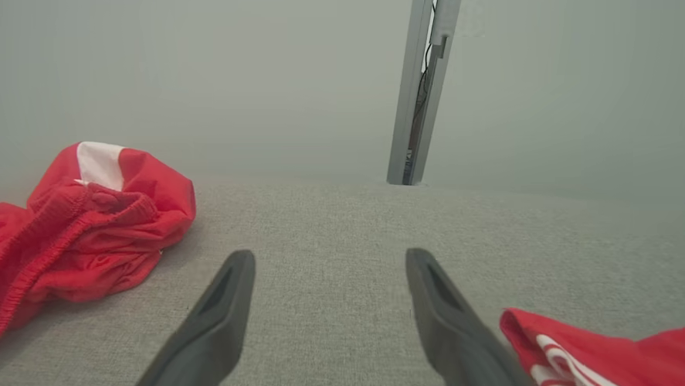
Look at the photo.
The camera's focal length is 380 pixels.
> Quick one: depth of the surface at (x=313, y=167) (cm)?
Approx. 73 centimetres.
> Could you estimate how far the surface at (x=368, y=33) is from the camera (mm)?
Approx. 624 millimetres.
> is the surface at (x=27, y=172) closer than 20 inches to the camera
No.
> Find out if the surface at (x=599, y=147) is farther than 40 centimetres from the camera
Yes.
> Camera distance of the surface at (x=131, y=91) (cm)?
Approx. 67 centimetres.
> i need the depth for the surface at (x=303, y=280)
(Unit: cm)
Approx. 26 centimetres.
